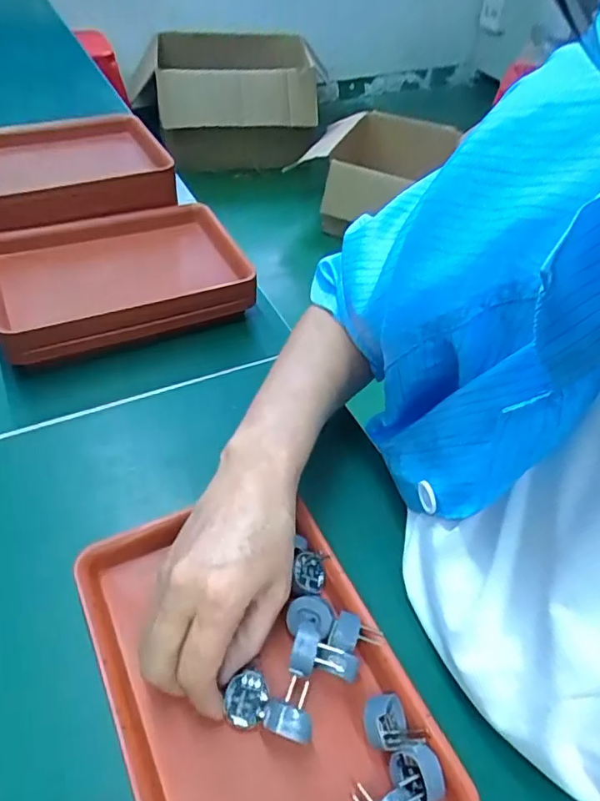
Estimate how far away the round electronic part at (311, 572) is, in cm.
36.1
